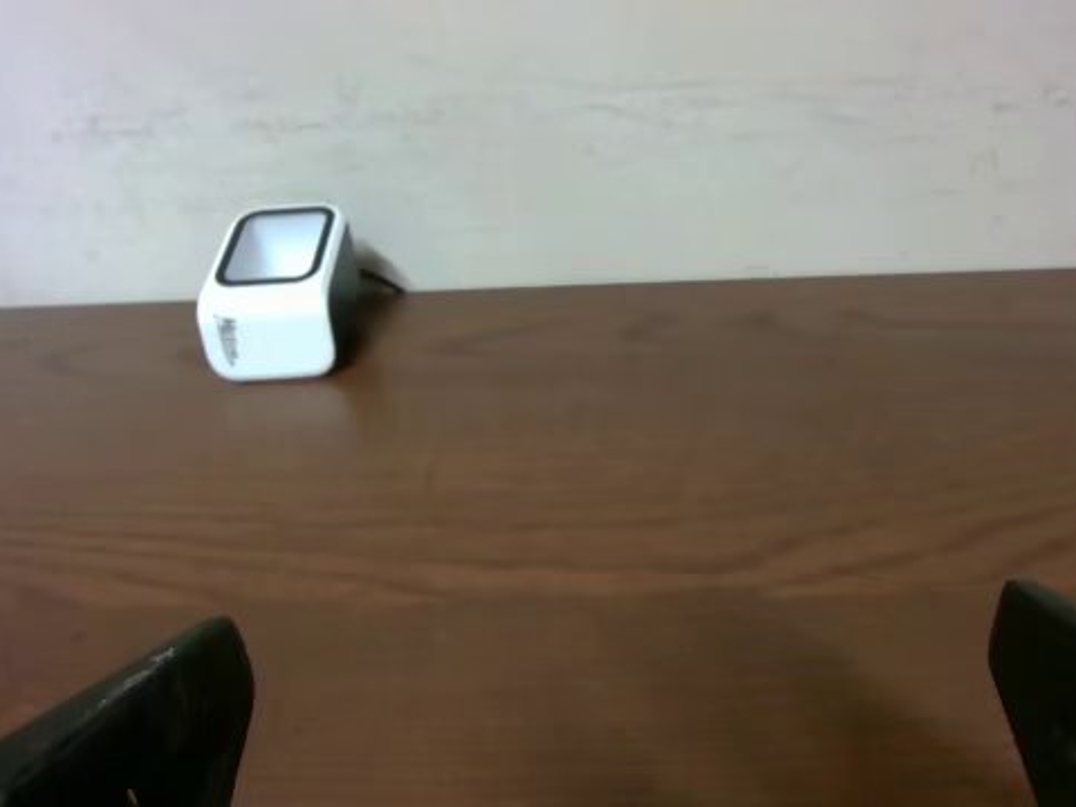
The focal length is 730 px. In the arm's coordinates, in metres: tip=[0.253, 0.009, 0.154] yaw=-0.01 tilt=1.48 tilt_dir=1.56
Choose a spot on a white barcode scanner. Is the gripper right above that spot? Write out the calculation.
White barcode scanner: at (281, 288)
Spot straight below the gripper: below the image
Gap right in the image: about -0.215 m
Gap up in the image: about 0.381 m
Image right, in the arm's axes = (cos(yaw), sin(yaw)) = (cos(-0.01), sin(-0.01)) = (1.000, -0.010)
Image up, in the arm's axes = (-sin(yaw), cos(yaw)) = (0.010, 1.000)
Move = gap right * image right + gap up * image up = -0.215 * (1.000, -0.010) + 0.381 * (0.010, 1.000) = (-0.211, 0.383) m
Goal = tip + move = (0.253, 0.009) + (-0.211, 0.383) = (0.042, 0.392) m
Length of the move = sqrt((-0.211)^2 + 0.383^2) = 0.437 m
Lined up (within 0.02 m)? 0.437 >= 0.02, so no
